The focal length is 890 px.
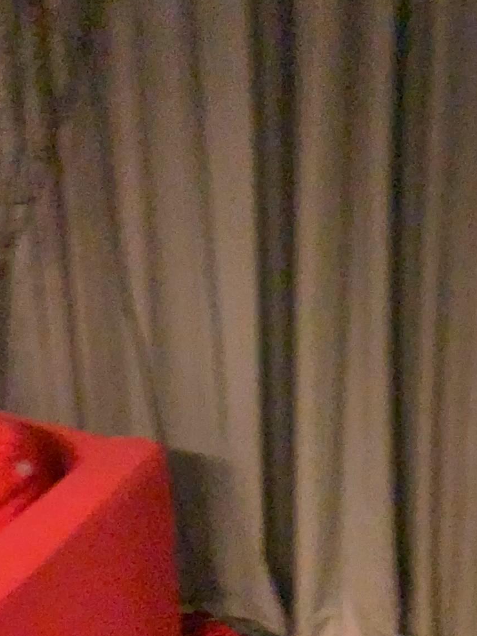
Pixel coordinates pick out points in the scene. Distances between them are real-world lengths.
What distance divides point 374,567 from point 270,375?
1.57 ft

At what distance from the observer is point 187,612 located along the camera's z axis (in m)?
2.09

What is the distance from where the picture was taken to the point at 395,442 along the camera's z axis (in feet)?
6.02

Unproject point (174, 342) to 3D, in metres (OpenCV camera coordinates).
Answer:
(-0.13, 0.05, 1.86)

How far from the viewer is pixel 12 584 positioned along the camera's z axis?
133 cm

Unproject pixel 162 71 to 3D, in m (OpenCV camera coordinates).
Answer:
(-0.14, -0.46, 1.66)

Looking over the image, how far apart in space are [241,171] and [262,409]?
1.71 feet

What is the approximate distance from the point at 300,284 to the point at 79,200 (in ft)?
1.60

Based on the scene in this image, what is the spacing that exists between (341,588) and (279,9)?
3.88ft

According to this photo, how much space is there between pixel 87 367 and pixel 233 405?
1.09ft

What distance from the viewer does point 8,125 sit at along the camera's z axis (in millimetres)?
1741

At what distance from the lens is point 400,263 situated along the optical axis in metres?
1.66

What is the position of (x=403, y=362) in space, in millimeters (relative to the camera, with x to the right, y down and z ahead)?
(326, 89, 1737)

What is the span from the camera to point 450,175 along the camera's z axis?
1.51 metres

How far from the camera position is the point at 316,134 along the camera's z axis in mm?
1545

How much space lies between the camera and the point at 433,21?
56.7 inches

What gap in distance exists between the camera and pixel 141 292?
1.85m
